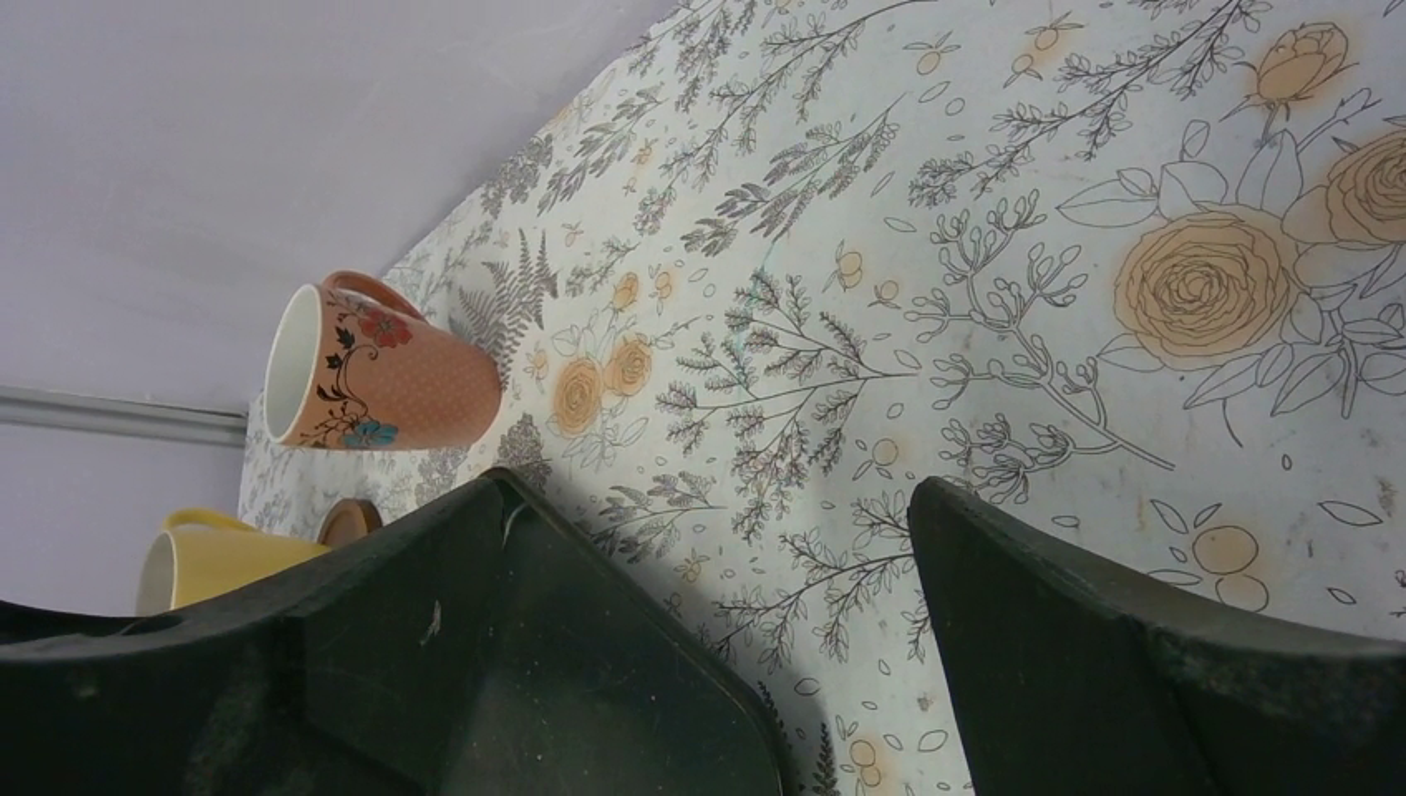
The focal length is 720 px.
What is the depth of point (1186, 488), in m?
0.173
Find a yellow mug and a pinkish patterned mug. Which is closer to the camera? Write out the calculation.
Yellow mug: at (213, 554), depth ≈ 42.4 cm
Pinkish patterned mug: at (378, 382), depth ≈ 35.5 cm
Comparison: 35.5 < 42.4
Answer: pinkish patterned mug
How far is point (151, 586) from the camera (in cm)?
45.2
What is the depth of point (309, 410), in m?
0.338
